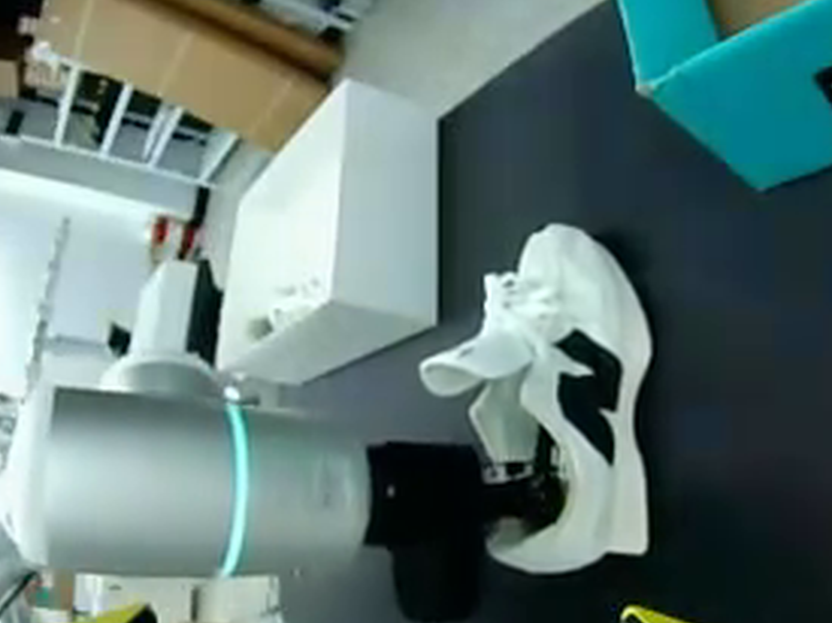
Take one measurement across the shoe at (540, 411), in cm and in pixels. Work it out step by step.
Physical size ~ 14.3 cm
Opposite edges: (478, 436), (647, 369)
Apparent size = sqrt((647 - 478)**2 + (436 - 369)**2) = 182 px
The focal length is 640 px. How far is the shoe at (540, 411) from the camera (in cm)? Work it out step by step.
Distance from the camera = focal length * physical size / apparent size = 640 * 14.3 / 182 = 50.3 cm
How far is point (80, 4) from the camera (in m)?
2.742
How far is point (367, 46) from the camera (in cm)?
307.4
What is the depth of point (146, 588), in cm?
354.8
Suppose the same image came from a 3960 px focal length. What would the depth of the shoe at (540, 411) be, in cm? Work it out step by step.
Distance from the camera = focal length * physical size / apparent size = 3960 * 14.3 / 182 = 311.1 cm
